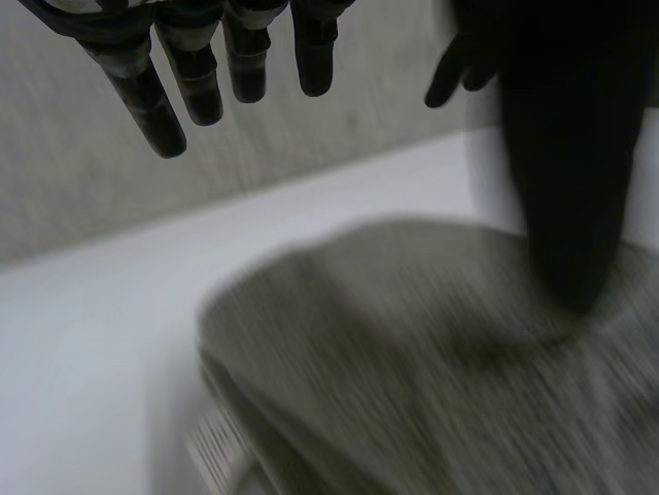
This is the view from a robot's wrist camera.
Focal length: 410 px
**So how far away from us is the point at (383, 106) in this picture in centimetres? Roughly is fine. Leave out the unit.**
73

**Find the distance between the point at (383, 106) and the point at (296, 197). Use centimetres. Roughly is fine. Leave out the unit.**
24

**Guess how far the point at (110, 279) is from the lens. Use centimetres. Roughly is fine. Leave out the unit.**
53

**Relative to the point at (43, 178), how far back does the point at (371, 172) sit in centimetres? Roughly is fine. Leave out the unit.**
17

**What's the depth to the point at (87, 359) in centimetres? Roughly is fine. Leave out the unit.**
41

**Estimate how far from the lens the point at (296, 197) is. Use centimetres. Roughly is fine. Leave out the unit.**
65

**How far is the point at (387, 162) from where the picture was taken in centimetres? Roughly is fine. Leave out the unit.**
74

